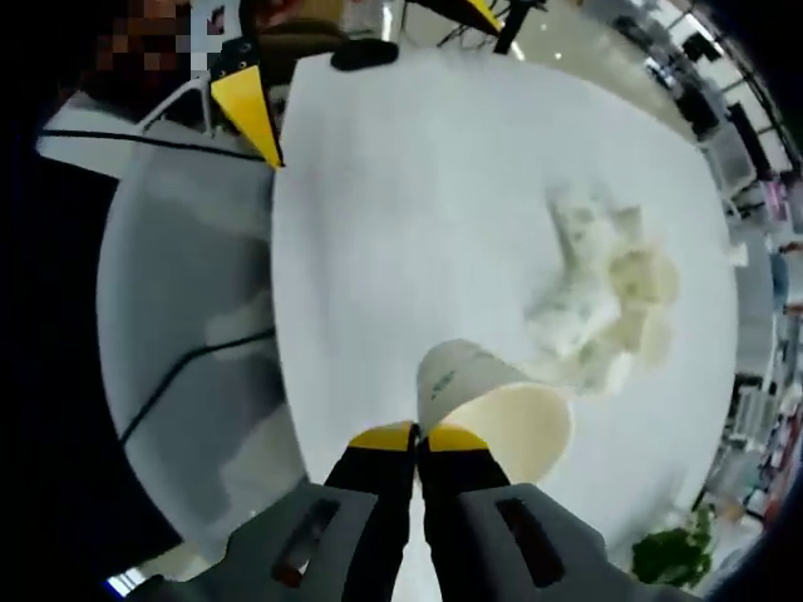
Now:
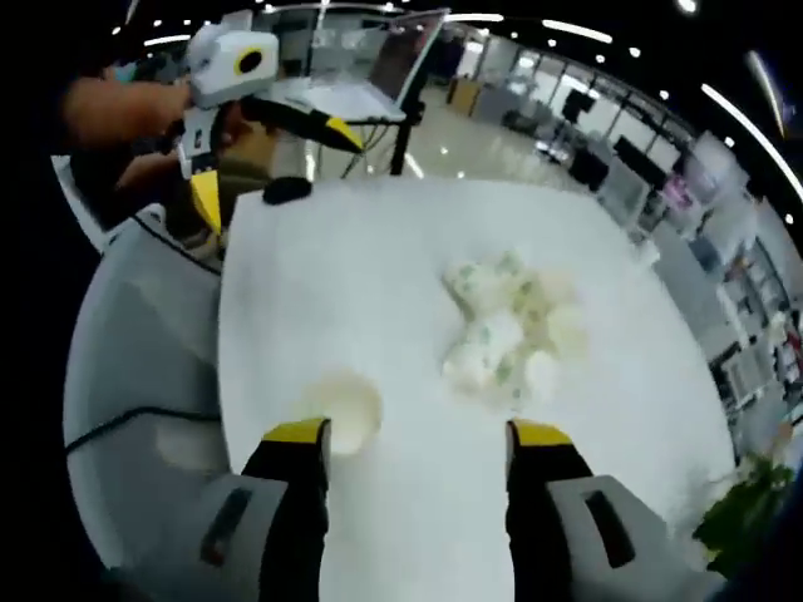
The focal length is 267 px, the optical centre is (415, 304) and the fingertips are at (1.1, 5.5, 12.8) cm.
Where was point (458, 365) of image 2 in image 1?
[546, 329]
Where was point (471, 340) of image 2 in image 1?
[568, 306]
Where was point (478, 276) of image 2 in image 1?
[595, 227]
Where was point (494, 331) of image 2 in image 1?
[595, 310]
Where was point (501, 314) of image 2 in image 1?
[605, 286]
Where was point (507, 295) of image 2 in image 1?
[613, 254]
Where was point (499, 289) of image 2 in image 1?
[611, 248]
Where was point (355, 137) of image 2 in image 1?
[487, 12]
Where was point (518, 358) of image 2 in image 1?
[608, 346]
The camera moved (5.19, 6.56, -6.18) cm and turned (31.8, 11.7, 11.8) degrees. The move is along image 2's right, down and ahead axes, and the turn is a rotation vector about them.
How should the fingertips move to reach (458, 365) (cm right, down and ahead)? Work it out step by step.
Match in image 1: (546, 329)
Lens distortion: small
With the camera's turn undone = (546, 329) rotated by (-31.8, -11.7, -11.8) degrees = (521, 466)
Shift in y = 466 - 365 = 101 px
Pixels from centre = 466 - 304 = 162 px
Depth = (focal length · move down - pixels from centre · move ahead) / shift = (267 · 6.56 - 162 · (-6.18)) / 101 = (1751.52 - (-1001.16)) / 101 = 2752.68 / 101 = 27.3 cm
Right of the camera ≈ 4.6 cm
Down from the camera ≈ 6.4 cm
Offset = (right, down, depth) - fingertips = (4.6, 6.4, 27.3) - (1.1, 5.5, 12.8) = (3.5, 0.9, 14.5) cm
If I closed now, would that point be between the fingertips? no
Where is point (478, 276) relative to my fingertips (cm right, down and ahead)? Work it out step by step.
Match in image 1: (595, 227)
Lens distortion: too large to triangulate
Estimated depth ≈ 33.6 cm
Right of the camera ≈ 8.2 cm
Down from the camera ≈ -3.6 cm
Offset = (right, down, depth) - fingertips = (8.2, -3.6, 33.6) - (1.1, 5.5, 12.8) = (7.1, -9.1, 20.8) cm
If I closed now, would that point be between the fingertips? no
